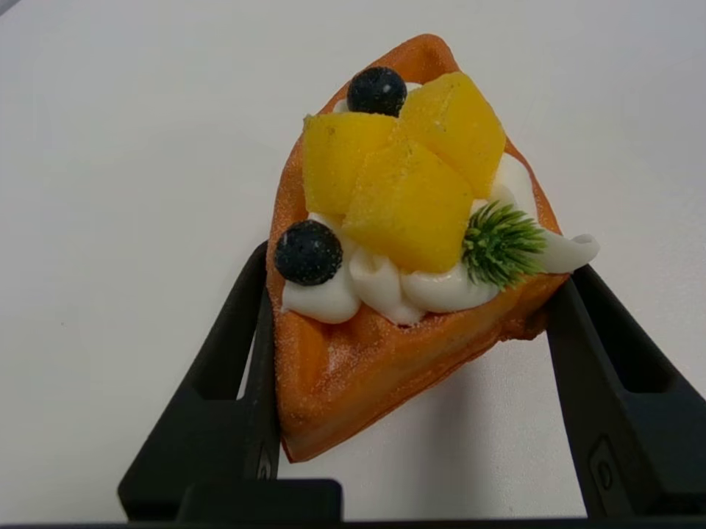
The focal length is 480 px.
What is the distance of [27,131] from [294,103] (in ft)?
0.398

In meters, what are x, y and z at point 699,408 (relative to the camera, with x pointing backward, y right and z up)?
(-0.075, 0.058, -0.024)

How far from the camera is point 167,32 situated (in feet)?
0.799

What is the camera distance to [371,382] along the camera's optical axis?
0.091m

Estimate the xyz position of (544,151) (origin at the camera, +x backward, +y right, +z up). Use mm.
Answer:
(-186, 77, 45)

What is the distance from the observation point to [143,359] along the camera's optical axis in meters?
0.165

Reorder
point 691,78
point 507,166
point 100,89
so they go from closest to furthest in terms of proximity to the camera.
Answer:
point 507,166, point 691,78, point 100,89

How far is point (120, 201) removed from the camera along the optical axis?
197 millimetres

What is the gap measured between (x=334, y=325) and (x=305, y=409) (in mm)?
17

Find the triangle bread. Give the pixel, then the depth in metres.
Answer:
(403, 250), 0.085 metres

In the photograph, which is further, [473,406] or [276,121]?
[276,121]

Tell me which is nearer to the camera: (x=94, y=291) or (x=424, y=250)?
(x=424, y=250)

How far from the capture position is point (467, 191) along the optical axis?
0.292 ft

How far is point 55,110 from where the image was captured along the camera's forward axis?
225mm

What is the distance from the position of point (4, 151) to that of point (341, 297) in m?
0.204

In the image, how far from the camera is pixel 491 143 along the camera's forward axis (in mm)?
93

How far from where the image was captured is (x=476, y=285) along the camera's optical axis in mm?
88

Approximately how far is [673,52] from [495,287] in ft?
0.623
